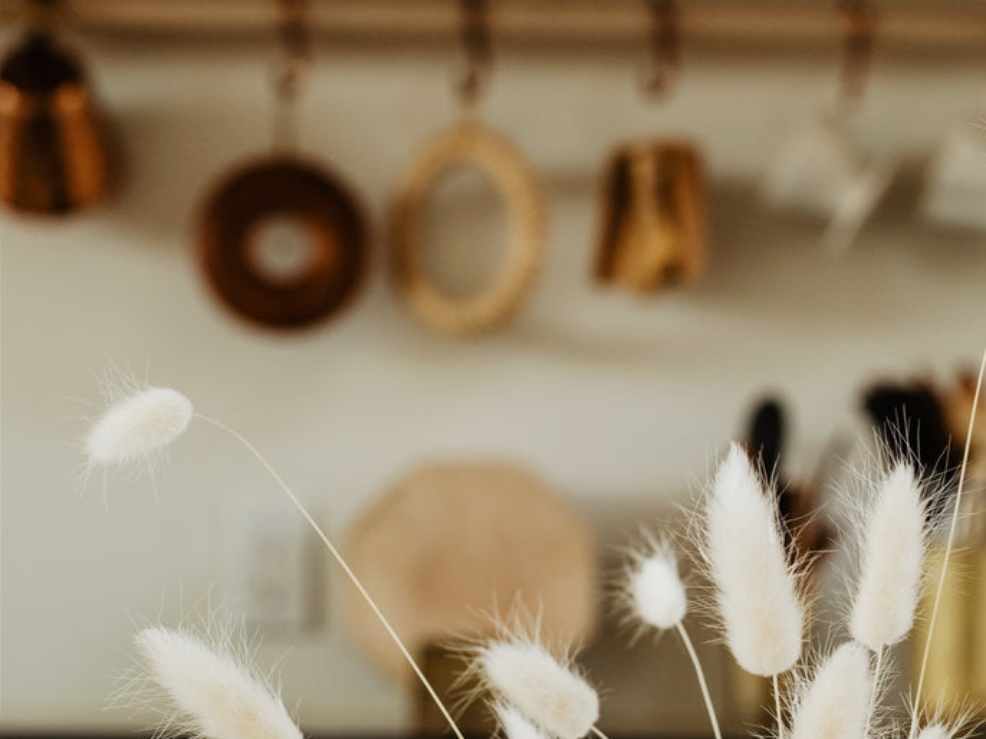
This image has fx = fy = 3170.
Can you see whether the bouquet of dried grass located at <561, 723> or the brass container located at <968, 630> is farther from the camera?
brass container
